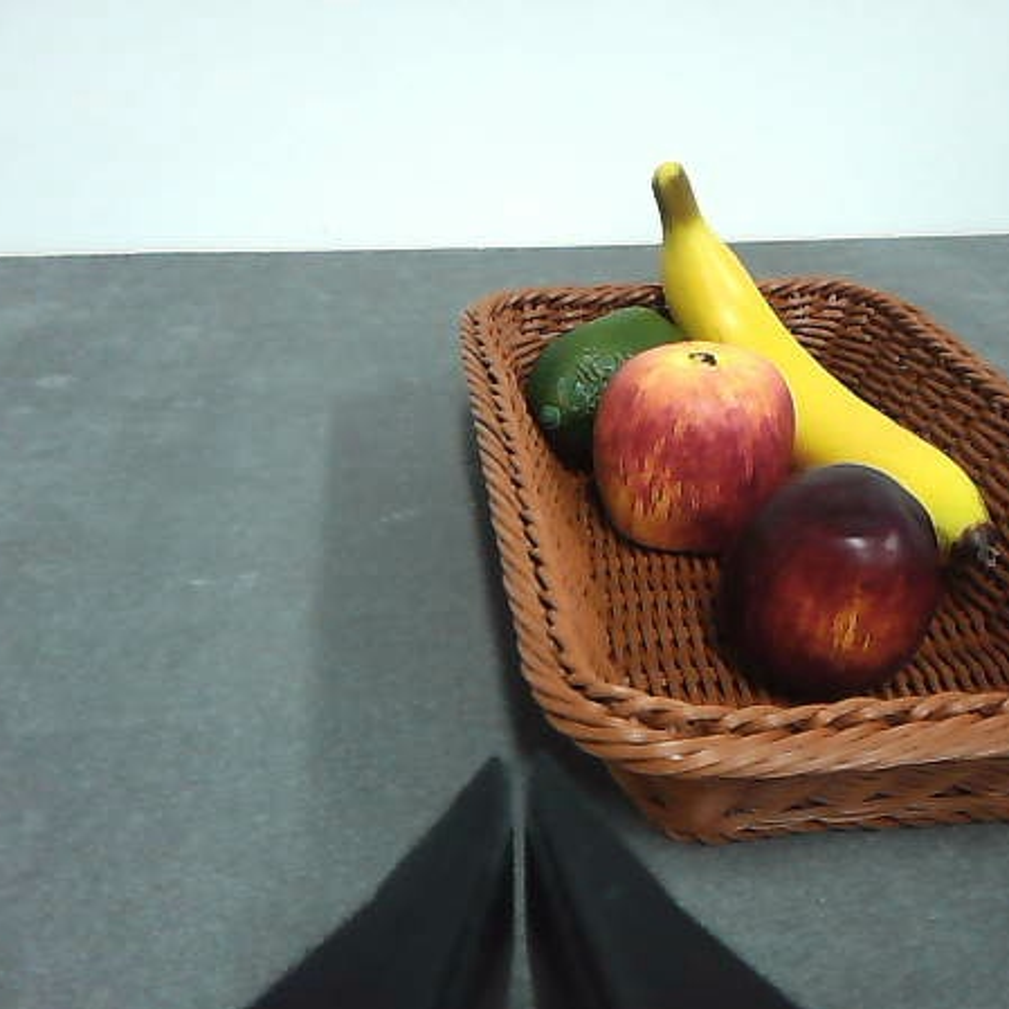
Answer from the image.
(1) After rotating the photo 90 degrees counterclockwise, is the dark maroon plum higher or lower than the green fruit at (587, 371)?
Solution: Higher.
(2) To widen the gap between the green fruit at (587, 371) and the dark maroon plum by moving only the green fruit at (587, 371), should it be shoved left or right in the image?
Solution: Left.
